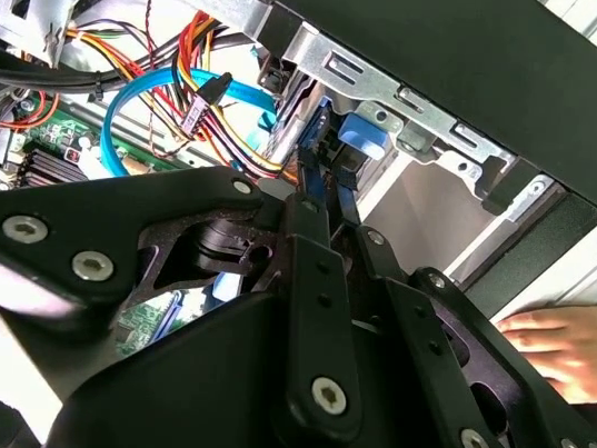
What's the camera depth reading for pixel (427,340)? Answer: It's about 3 inches away.
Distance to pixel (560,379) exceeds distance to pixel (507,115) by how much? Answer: Around 10 inches deeper.
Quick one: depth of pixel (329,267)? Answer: 4 inches, roughly.
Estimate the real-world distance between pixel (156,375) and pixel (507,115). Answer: The distance is about 5 inches.
